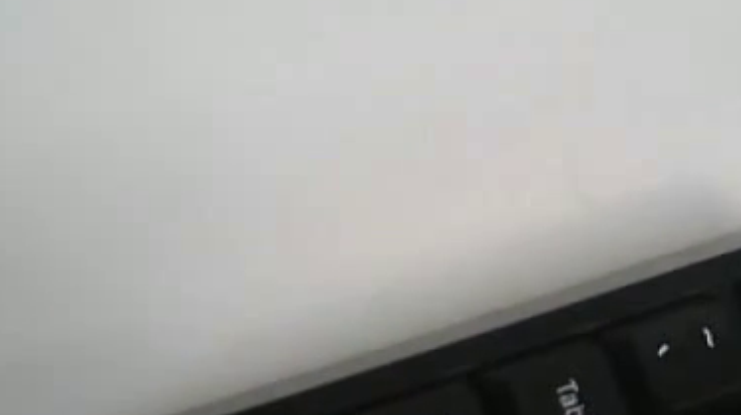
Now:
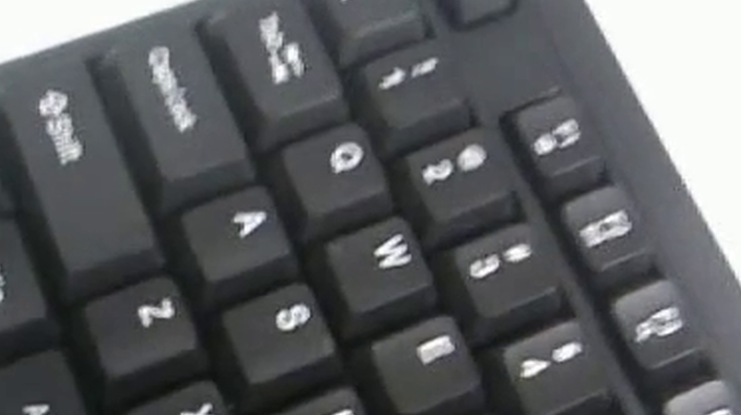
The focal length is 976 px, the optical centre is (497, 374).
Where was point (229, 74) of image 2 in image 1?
out of view
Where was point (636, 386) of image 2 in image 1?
out of view
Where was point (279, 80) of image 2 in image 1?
out of view
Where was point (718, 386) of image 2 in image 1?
out of view
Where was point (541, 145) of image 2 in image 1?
out of view
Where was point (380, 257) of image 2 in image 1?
out of view
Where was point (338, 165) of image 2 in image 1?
out of view
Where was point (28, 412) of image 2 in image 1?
out of view
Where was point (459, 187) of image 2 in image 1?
out of view
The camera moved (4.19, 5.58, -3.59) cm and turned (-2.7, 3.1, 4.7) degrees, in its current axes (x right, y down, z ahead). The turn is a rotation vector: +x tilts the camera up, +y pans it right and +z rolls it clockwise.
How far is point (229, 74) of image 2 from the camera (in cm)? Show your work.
Match in image 1: out of view, so can't triangulate
Estimated depth ≈ 16.9 cm
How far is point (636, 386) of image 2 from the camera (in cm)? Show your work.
Match in image 1: out of view, so can't triangulate
Estimated depth ≈ 16.0 cm
